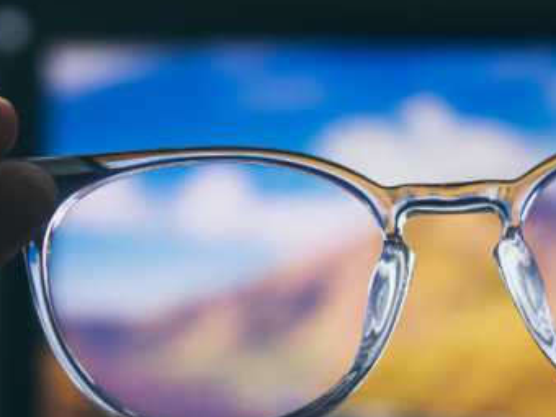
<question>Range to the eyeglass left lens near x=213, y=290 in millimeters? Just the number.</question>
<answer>186</answer>
